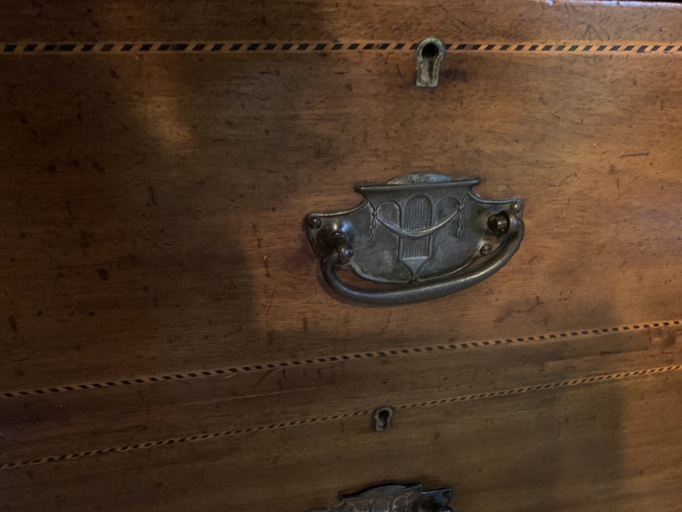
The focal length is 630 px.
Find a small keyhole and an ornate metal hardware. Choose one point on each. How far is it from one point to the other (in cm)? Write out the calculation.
Small keyhole: pixel (429, 61), depth: about 27.0 cm
Ornate metal hardware: pixel (416, 239), depth: about 30.2 cm
Gap in the image plane: about 7.5 cm
Depth gap = 30.2 - 27.0 = 3.2 cm
Distance = sqrt(gap in the image plane^2 + depth gap^2) = sqrt(7.5^2 + 3.2^2) = 8.2 cm
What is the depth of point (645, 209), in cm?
31.9
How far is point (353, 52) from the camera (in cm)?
26.3
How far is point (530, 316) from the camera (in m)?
0.34
